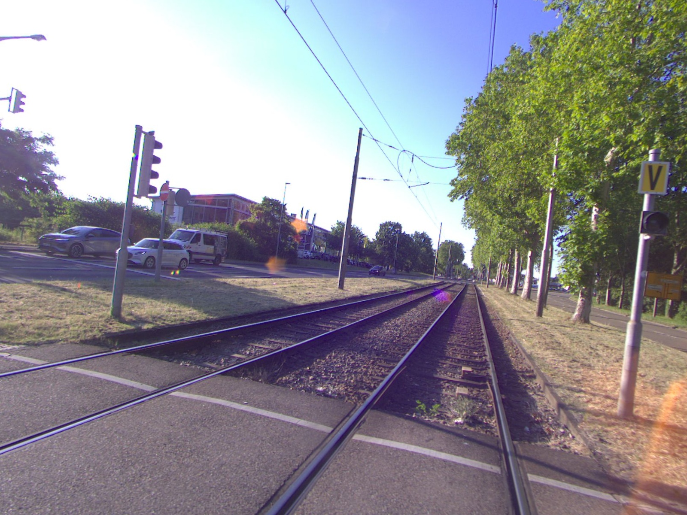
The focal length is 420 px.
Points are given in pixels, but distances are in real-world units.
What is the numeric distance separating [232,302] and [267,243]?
46605 mm

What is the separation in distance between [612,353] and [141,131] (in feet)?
39.1

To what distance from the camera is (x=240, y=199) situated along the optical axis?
75.0 meters

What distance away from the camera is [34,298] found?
871cm

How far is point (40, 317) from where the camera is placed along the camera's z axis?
272 inches

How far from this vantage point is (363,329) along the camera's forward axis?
11350mm

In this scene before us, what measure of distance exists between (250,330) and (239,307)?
8.32 feet

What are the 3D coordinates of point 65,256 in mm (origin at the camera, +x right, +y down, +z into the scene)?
(-13900, -21, 21428)

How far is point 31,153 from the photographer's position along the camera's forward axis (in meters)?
23.6

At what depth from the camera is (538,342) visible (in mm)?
11410

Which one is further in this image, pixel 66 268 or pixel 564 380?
pixel 66 268

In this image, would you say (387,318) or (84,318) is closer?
(84,318)

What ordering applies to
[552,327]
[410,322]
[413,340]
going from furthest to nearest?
[552,327] → [410,322] → [413,340]

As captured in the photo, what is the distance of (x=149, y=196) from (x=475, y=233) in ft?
231

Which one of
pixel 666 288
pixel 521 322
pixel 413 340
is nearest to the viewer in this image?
pixel 413 340

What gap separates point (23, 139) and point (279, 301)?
2038cm

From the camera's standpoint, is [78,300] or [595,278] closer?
[78,300]

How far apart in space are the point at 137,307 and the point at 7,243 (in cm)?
2261

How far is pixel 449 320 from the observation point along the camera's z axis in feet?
53.5

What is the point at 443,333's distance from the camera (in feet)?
41.9

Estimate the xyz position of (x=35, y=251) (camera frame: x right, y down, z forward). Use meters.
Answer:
(-17.05, -0.32, 23.78)

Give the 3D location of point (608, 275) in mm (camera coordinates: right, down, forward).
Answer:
(46774, 3086, 73968)

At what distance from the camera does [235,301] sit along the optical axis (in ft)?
39.8
